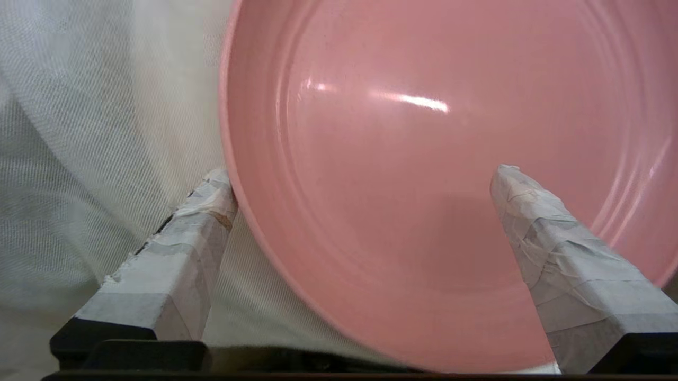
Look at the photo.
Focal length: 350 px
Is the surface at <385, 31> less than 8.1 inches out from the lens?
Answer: Yes
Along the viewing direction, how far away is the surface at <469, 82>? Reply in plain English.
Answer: That's 6.0 inches.
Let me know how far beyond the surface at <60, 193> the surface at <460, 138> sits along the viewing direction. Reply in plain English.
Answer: Estimated 1.1 inches.
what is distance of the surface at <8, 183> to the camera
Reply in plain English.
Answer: That's 4.7 inches.
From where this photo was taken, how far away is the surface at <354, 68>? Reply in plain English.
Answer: I'd say 5.5 inches.
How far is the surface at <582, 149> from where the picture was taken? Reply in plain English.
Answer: Depth: 6.2 inches.
